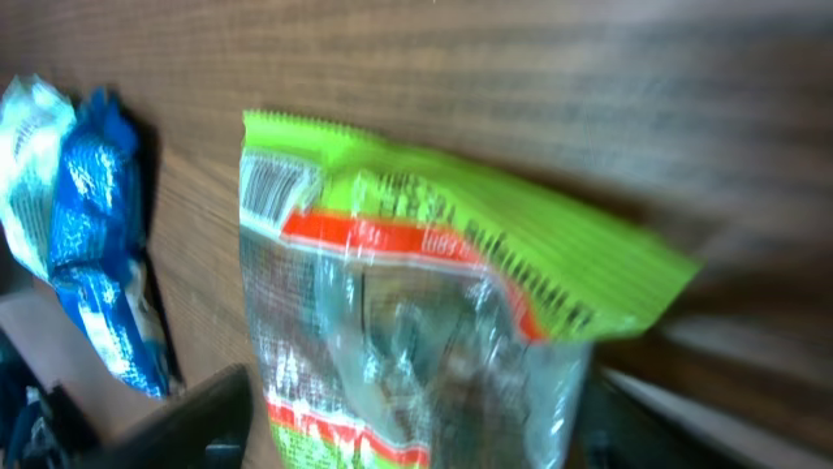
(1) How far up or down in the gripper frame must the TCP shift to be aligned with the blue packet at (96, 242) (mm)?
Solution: Down 25 millimetres
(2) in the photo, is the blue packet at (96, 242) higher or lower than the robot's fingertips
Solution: Higher
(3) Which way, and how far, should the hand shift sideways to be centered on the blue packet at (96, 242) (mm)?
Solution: Left 166 millimetres
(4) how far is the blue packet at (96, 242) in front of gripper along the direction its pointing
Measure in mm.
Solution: 124 millimetres
